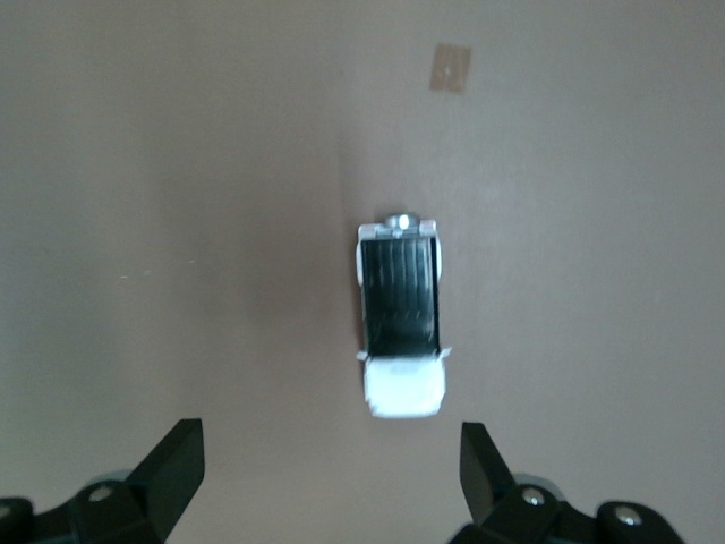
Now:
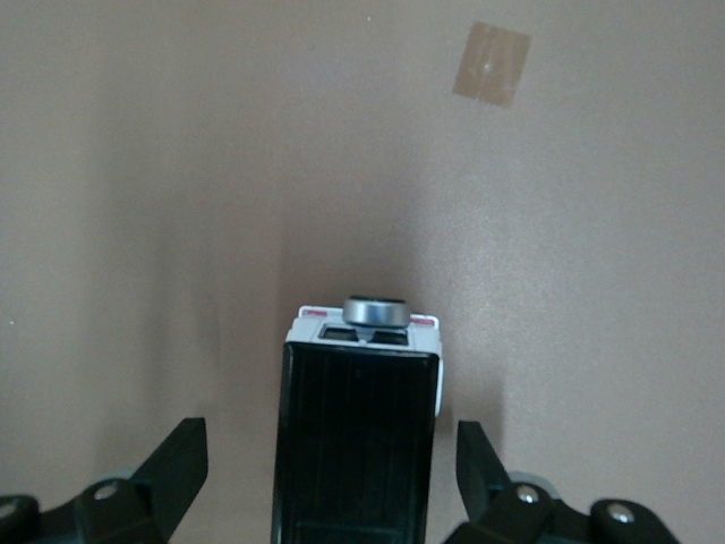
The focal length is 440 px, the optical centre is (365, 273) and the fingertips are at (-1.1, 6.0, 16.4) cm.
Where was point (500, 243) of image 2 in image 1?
[466, 176]
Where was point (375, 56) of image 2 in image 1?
[380, 72]
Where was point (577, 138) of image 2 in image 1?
[505, 109]
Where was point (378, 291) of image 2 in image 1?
[401, 211]
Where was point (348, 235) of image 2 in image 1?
[378, 183]
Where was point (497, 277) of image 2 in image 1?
[467, 196]
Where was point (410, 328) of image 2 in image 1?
[420, 228]
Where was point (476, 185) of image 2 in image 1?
[449, 143]
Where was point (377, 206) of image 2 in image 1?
[393, 164]
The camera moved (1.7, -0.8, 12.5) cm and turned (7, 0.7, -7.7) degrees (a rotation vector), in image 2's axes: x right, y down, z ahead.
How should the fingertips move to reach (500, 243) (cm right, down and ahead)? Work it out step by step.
Same point in image 1: (466, 176)
Lens distortion: small
Without the rotation = (466, 176) rotated by (-7, -0.7, 7.7) degrees = (467, 245)
Parallax in x = 467 - 500 = -33 px
Pixels from centre = 467 - 365 = 102 px
Depth = (focal length * move right - pixels from centre * move ahead) / parallax = (440 * 1.7 - 102 * 12.5) / (-33) = (748 - 1275) / (-33) = -527 / (-33) = 16.0 cm
Right of the camera = (x - centre x) * depth / focal length = (500 - 365) * 16.0 / 440 = 4.9 cm
Down from the camera = (y - centre y) * depth / focal length = (243 - 273) * 16.0 / 440 = -1.1 cm
From the fingertips = (right, down, depth) - fingertips = (4.9, -1.1, 16.0) - (-1.1, 6.0, 16.4) = (6.0, -7.1, -0.4) cm
Would the fingertips close on that exact spot? no
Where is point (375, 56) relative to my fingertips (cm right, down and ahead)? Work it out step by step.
Same point in image 1: (380, 72)
Lens distortion: small
Without the rotation = (380, 72) rotated by (-7, -0.7, 7.7) degrees = (396, 137)
Parallax in y = 137 - 56 = 81 px
Pixels from centre = 137 - 273 = -136 px
Depth = (focal length * move down - pixels from centre * move ahead) / parallax = (440 * (-0.8) - (-136) * 12.5) / 81 = (-352 - (-1700)) / 81 = 1348 / 81 = 16.6 cm
Right of the camera = (x - centre x) * depth / focal length = (375 - 365) * 16.6 / 440 = 0.4 cm
Down from the camera = (y - centre y) * depth / focal length = (56 - 273) * 16.6 / 440 = -8.2 cm
From the fingertips = (right, down, depth) - fingertips = (0.4, -8.2, 16.6) - (-1.1, 6.0, 16.4) = (1.5, -14.2, 0.2) cm
Would the fingertips close on that exact spot? no
